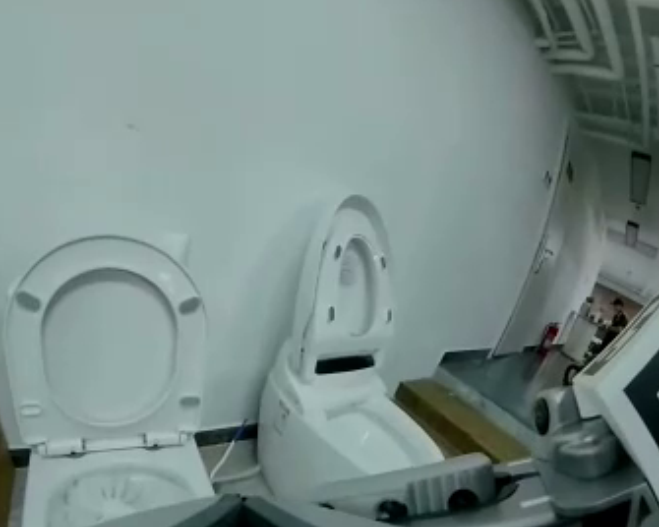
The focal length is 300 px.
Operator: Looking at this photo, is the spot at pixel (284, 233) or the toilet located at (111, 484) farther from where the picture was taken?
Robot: The spot at pixel (284, 233)
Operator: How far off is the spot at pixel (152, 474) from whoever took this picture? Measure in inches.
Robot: Around 16.4in
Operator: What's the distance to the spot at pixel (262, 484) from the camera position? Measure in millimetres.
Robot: Around 841mm
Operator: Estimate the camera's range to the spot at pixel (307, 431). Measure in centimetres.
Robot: Around 71.6cm
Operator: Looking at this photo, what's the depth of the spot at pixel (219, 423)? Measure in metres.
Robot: Around 0.940m
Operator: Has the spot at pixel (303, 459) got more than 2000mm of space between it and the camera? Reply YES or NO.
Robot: NO
